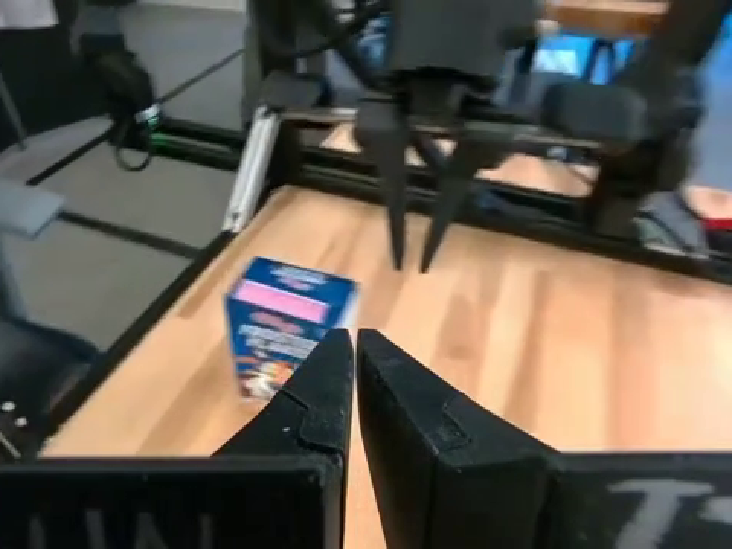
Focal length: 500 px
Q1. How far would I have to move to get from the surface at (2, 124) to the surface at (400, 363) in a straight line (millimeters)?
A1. Approximately 2920 millimeters.

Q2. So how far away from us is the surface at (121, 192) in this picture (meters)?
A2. Approximately 2.11 meters.

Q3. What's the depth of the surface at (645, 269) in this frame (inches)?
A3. Approximately 20 inches.

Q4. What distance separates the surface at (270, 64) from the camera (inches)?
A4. Approximately 20 inches.

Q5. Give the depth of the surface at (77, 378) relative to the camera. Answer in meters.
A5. Approximately 0.38 meters.

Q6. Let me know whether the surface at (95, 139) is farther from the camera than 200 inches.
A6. Nope.

